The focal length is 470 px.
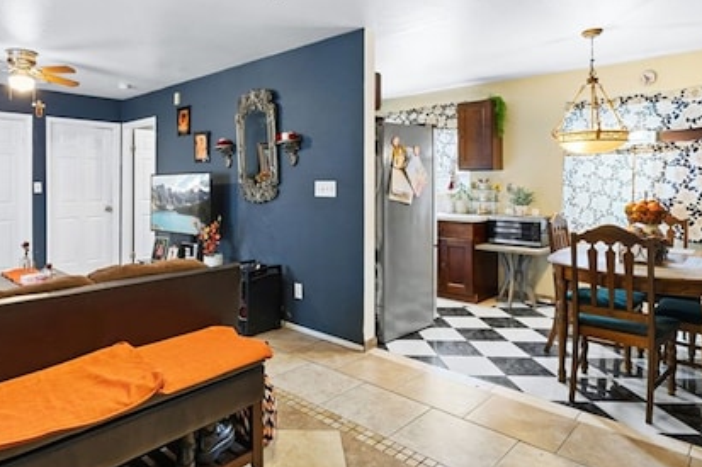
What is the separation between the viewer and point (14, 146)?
15.8 feet

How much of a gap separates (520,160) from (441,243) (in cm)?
120

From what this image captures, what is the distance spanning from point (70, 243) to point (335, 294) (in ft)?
12.2

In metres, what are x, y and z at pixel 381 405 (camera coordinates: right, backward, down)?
(0.14, -2.74, 0.94)

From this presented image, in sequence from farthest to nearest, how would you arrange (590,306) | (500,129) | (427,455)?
(500,129)
(590,306)
(427,455)

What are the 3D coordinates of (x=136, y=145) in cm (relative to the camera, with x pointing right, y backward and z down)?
(-290, -588, -119)

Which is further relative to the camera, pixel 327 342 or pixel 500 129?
pixel 500 129

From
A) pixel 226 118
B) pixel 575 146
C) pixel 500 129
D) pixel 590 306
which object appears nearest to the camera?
pixel 590 306

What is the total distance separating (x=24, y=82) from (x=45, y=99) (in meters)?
1.74

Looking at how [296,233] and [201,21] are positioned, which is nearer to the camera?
[201,21]

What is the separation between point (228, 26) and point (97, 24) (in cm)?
93

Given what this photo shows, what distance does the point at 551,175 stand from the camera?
16.4 ft

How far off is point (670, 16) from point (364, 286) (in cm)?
273

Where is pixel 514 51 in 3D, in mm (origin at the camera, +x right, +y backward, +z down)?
(1360, -4100, -1567)

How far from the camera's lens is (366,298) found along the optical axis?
11.6ft

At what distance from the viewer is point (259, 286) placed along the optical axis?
12.6 ft

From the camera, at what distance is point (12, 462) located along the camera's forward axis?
4.05 feet

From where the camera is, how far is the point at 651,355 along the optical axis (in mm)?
2725

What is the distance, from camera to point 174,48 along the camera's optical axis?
11.9 feet

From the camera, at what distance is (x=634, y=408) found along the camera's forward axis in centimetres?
289

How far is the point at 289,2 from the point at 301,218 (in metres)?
1.72

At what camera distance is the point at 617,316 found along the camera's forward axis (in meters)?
2.80
